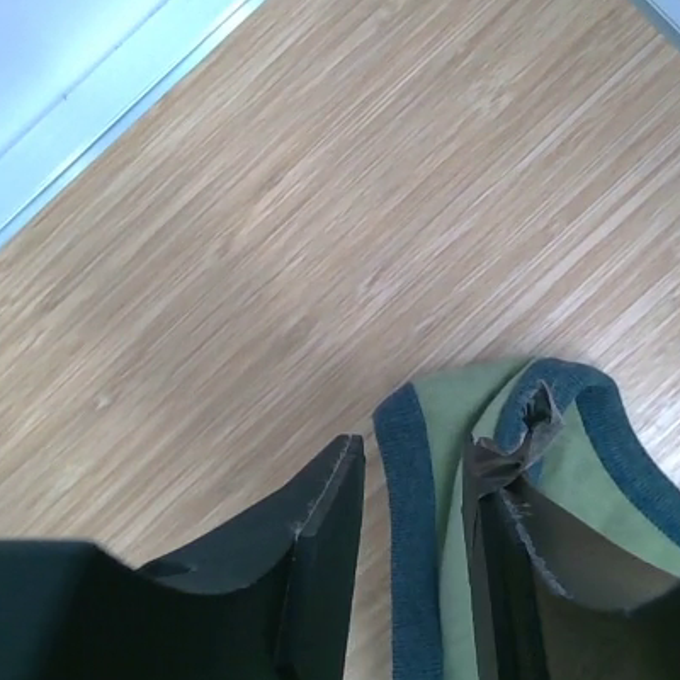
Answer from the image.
1. How far must the fingertips go to be at the cloth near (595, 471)?
Approximately 90 mm
